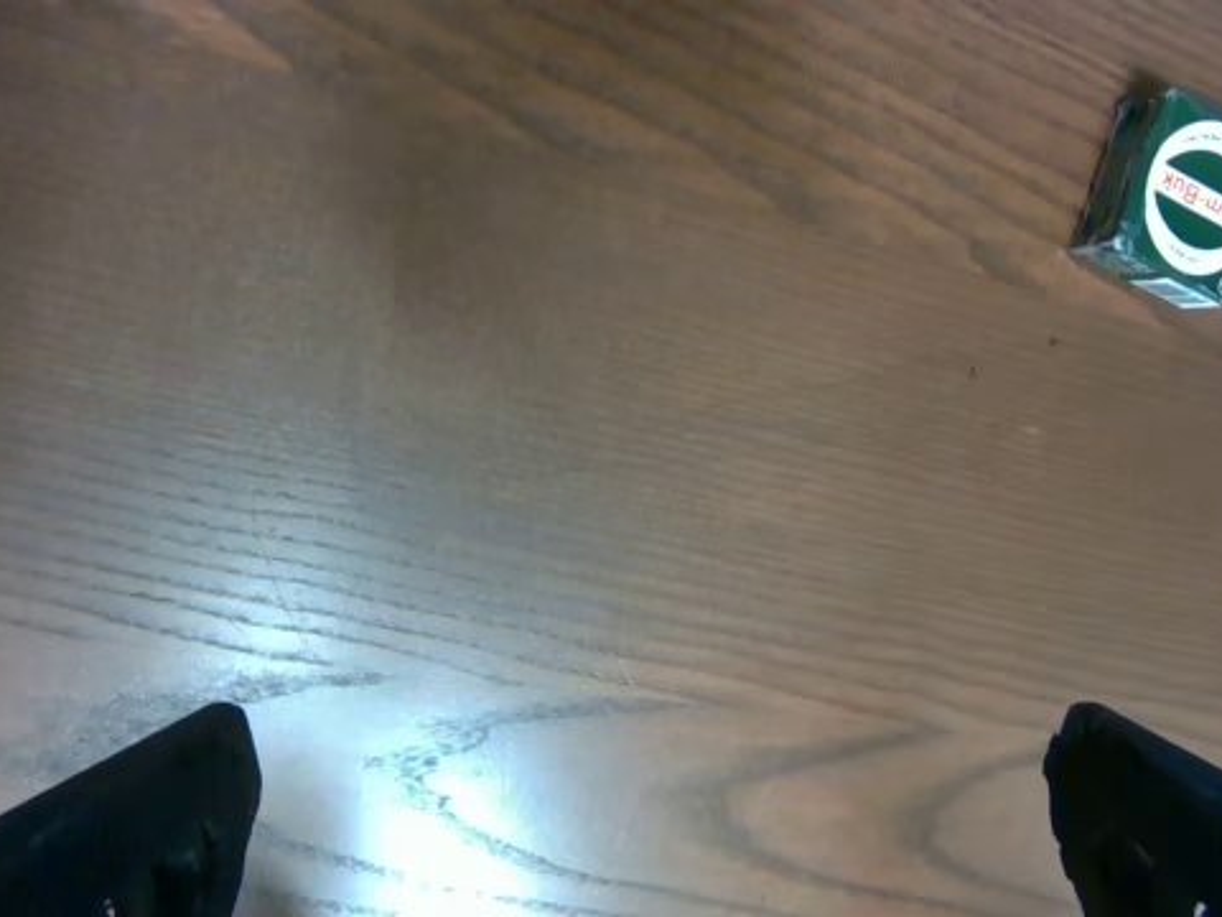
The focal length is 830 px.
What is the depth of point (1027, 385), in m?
0.33
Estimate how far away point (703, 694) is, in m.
0.31
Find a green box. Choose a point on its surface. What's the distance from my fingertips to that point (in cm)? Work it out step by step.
Where the fingertips would meet: pixel (637, 754), depth ≈ 9.5 cm
Green box: pixel (1190, 174), depth ≈ 30.7 cm
Forward = object depth - fingertip depth = 30.7 - 9.5 = 21.2 cm
Right of the fingertips ≈ 20.5 cm
Down from the fingertips ≈ -14.1 cm
Total distance = sqrt(forward^2 + right^2 + down^2) = sqrt(21.2^2 + 20.5^2 + (-14.1)^2) = 32.7 cm
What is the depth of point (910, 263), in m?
0.31
